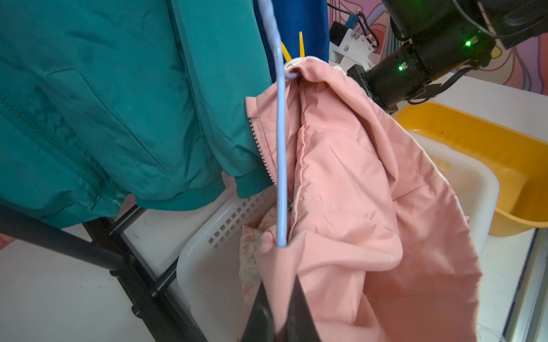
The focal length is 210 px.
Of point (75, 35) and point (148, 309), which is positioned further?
point (148, 309)

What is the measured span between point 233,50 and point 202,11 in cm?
2.9

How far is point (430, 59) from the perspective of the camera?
229mm

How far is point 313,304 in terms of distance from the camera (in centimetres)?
10.0

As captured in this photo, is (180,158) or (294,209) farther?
(180,158)

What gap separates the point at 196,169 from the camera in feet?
0.778

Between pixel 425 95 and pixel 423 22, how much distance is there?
0.273 ft

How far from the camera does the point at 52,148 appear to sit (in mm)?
203

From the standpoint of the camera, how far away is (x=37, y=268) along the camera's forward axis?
1.309 feet

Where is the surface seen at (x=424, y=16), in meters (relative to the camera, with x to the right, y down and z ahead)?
(0.158, -0.152, 0.212)

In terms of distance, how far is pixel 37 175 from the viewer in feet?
0.670

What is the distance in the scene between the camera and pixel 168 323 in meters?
0.281

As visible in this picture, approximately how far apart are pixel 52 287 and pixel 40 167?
30.5 centimetres

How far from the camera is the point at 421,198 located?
7.53 inches

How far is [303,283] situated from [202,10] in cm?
16.7

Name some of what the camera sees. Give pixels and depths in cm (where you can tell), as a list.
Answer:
- hanger (282, 163)
- yellow plastic clothespin (301, 44)
- teal-green jacket (90, 111): 17.2 cm
- pale pink jacket (364, 192): 15.5 cm

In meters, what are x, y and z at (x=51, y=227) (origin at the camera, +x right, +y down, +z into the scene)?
(-0.255, 0.061, 0.243)

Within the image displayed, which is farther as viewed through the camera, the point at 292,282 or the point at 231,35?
the point at 231,35
